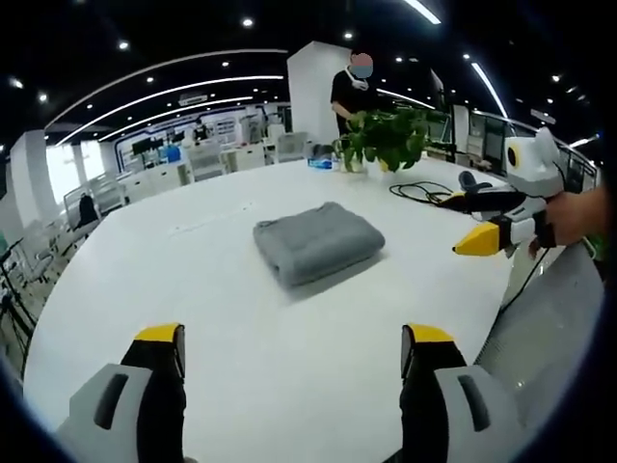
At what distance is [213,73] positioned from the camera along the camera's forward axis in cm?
347.5

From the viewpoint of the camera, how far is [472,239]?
135 millimetres

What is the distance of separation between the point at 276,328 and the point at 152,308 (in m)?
0.20

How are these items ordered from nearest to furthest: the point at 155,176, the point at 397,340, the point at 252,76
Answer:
the point at 397,340 < the point at 155,176 < the point at 252,76

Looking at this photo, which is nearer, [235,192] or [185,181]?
[235,192]

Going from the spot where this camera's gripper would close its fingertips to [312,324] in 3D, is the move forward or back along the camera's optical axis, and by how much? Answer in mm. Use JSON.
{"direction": "forward", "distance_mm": 104}

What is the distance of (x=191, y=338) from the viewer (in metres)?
0.20

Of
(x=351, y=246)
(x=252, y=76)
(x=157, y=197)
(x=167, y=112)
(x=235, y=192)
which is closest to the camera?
(x=351, y=246)

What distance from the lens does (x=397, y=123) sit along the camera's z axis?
57.6cm

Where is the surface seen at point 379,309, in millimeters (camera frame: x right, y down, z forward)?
(100, 95, 238)

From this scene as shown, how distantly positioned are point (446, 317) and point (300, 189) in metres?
0.58

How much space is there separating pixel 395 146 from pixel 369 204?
0.851ft

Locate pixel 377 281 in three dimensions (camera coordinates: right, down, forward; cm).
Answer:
(11.2, 6.8, 28.3)

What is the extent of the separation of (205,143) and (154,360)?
296.6 centimetres

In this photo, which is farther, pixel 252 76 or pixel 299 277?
pixel 252 76

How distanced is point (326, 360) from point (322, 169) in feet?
2.93

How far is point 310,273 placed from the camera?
0.28m

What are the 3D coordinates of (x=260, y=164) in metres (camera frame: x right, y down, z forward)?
(-0.577, -0.991, 2.714)

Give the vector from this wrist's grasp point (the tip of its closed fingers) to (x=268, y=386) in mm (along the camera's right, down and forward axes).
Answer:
(-30, 98, 35)

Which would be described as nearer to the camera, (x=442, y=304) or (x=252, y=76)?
(x=442, y=304)

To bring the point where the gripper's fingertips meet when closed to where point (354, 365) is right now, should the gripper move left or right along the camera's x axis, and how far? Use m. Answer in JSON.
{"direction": "right", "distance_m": 0.057}

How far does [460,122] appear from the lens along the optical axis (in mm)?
3847

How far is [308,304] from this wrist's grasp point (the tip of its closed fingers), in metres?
0.14

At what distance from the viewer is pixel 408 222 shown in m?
0.44

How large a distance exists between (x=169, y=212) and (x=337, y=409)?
2.374 feet

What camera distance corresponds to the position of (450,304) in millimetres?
220

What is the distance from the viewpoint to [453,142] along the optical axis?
1418 millimetres
